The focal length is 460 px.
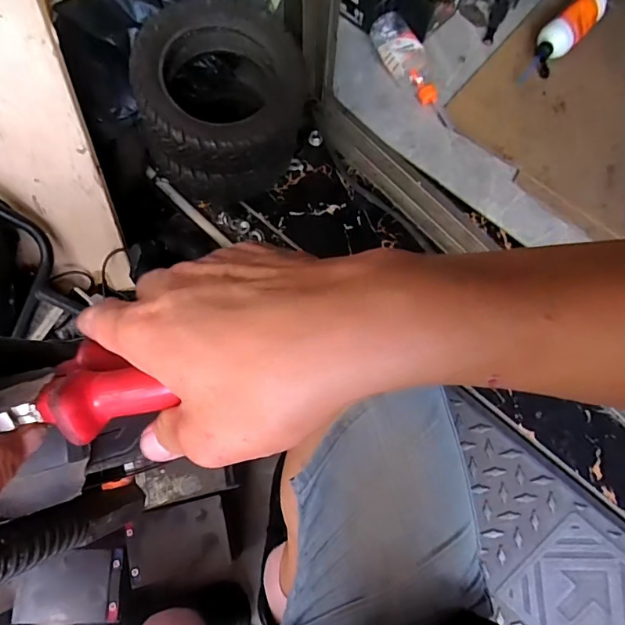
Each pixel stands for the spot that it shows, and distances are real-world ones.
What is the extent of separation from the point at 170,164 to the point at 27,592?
2.213 ft

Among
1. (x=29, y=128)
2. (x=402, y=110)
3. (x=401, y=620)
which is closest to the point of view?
(x=401, y=620)

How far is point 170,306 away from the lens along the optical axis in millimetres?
184

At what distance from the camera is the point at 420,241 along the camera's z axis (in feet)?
2.67

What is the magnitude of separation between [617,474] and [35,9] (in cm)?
106.2

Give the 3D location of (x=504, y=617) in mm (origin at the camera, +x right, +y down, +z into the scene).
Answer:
(298, 475, 700)

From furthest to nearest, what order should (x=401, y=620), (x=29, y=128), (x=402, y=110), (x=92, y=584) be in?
(x=402, y=110)
(x=29, y=128)
(x=92, y=584)
(x=401, y=620)

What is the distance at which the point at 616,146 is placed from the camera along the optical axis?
85.8 cm

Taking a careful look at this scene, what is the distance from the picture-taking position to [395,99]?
902mm

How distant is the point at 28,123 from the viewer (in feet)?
2.30

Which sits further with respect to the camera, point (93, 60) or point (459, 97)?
point (459, 97)

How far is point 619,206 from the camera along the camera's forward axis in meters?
0.84

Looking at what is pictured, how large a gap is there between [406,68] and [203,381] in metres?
0.90

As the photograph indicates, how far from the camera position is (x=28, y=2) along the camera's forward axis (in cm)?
62.3

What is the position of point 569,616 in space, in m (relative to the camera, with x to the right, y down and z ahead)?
(0.389, 0.461, 0.684)

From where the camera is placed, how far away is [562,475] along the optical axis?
70.6cm

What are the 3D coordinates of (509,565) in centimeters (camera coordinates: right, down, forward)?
(30.5, 39.3, 70.3)

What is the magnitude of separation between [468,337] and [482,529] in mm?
697

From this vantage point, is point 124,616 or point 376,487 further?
point 124,616

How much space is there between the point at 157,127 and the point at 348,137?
362mm

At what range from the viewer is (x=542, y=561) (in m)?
0.70

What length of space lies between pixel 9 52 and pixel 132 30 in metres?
0.18

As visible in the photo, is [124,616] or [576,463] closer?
[124,616]
